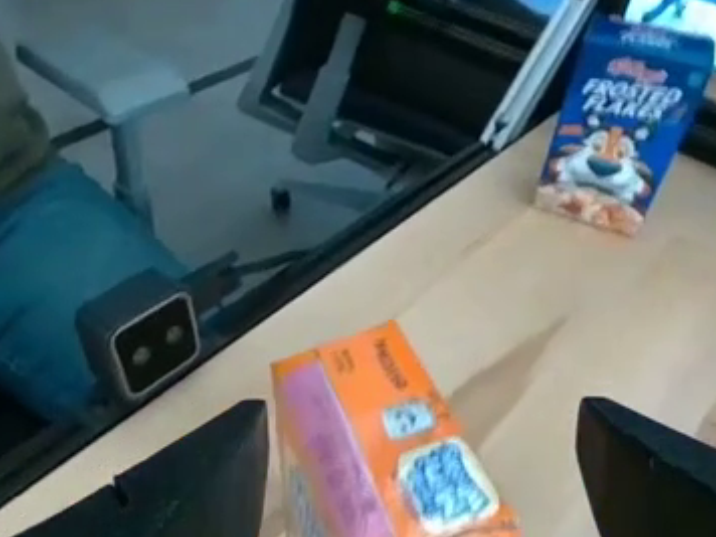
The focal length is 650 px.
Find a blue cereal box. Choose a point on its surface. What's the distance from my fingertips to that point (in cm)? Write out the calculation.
Where the fingertips would meet: pixel (430, 422), depth ≈ 10.9 cm
Blue cereal box: pixel (644, 67), depth ≈ 37.0 cm
Forward = object depth - fingertip depth = 37.0 - 10.9 = 26.1 cm
Right of the fingertips ≈ 14.8 cm
Down from the fingertips ≈ -15.9 cm
Straight-line distance = √(forward² + right² + down²) = √(26.1² + 14.8² + (-15.9)²) = 34.0 cm
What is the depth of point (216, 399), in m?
0.32
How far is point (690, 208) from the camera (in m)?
0.47
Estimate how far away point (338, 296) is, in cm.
37.9
